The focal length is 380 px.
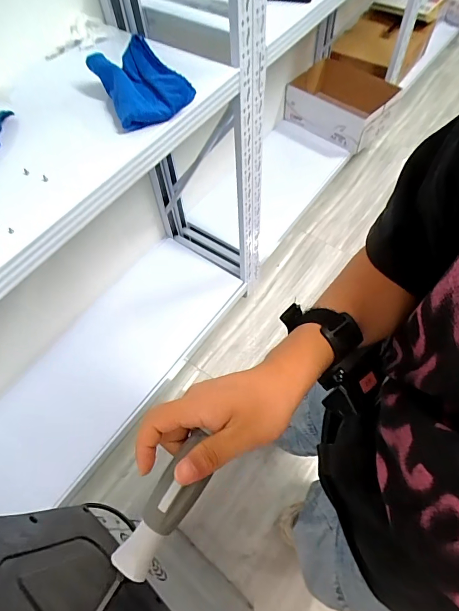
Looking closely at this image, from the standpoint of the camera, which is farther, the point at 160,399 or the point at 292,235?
the point at 292,235

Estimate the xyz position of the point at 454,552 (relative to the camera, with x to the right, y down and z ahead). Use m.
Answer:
(0.151, 0.166, 0.255)

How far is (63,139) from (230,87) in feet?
1.17

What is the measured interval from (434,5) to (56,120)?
226.3 cm

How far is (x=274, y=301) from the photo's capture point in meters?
1.58

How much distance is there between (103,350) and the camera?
140.4cm

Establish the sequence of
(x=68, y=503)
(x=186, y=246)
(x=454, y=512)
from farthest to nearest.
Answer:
(x=186, y=246) → (x=68, y=503) → (x=454, y=512)

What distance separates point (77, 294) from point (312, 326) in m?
1.14

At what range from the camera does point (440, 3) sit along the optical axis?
2.07m

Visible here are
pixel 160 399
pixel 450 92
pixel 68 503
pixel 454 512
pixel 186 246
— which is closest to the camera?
pixel 454 512

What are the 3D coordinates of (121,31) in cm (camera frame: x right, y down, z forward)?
(-24.5, -62.2, 86.5)

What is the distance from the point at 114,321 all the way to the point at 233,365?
473 mm

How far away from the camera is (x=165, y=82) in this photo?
2.316 ft

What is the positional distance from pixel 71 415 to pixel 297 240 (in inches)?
45.89

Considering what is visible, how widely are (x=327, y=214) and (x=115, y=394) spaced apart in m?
1.22

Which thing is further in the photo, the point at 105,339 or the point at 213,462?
the point at 105,339

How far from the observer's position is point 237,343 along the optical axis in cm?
148.1

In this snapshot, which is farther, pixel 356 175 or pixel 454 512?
pixel 356 175

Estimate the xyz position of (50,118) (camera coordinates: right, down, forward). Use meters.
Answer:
(-0.354, -0.369, 0.752)

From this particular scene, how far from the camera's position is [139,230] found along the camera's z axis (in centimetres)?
140.0

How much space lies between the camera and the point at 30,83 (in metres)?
0.81

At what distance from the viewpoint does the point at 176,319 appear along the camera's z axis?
1.49 metres

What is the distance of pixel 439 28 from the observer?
2129 mm
